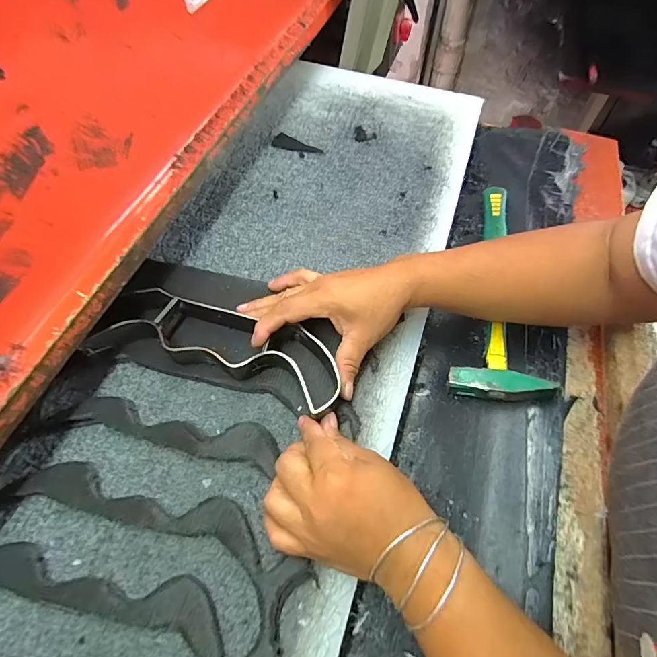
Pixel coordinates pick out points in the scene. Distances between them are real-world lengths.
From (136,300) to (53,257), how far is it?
0.100 metres

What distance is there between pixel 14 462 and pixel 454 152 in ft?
1.913

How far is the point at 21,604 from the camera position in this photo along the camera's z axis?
1.052 ft

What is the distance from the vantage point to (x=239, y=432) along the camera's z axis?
0.359m

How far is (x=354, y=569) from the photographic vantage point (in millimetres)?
304

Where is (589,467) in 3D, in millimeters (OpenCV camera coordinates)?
(235, 121, 366)

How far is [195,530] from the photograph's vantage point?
1.096 feet

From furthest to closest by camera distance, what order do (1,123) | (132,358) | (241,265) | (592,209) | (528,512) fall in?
(592,209)
(241,265)
(132,358)
(528,512)
(1,123)

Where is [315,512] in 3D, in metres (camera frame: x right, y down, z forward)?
(-0.006, 0.120, 0.290)

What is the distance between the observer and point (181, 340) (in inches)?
15.89

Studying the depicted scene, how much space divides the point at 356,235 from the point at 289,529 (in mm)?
307

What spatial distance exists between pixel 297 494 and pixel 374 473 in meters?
0.056

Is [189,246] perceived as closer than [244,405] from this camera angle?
No

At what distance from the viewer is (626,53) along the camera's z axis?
4.708ft

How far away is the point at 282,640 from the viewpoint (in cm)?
30.5

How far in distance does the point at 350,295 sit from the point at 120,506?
243 mm

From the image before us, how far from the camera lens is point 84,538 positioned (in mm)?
339

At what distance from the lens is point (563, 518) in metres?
0.352

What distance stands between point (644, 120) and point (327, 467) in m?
2.216

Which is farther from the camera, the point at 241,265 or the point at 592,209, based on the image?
the point at 592,209

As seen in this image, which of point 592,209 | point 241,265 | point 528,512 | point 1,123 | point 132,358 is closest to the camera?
point 1,123

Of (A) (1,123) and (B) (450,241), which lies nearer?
(A) (1,123)

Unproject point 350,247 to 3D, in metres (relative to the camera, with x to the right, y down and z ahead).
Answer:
(0.027, -0.096, 0.466)
